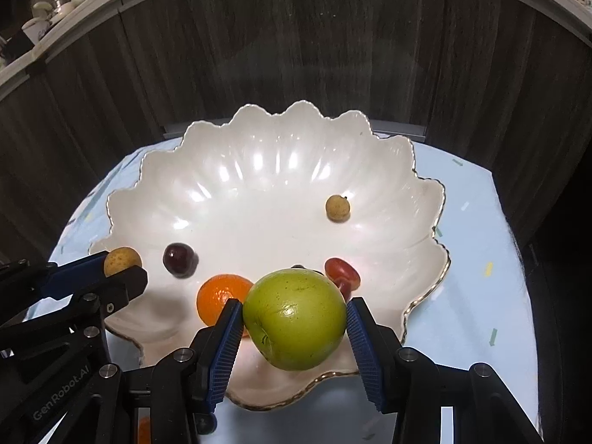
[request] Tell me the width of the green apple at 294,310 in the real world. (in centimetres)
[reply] Around 4.3 centimetres across.
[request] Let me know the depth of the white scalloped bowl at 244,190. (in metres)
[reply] 0.282 metres.
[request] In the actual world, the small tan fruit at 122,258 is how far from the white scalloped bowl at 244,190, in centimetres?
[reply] Close to 16.8 centimetres.
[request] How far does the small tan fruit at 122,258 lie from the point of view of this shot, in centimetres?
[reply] I'd say 13.4 centimetres.
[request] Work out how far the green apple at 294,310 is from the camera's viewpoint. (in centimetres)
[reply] Approximately 10.1 centimetres.
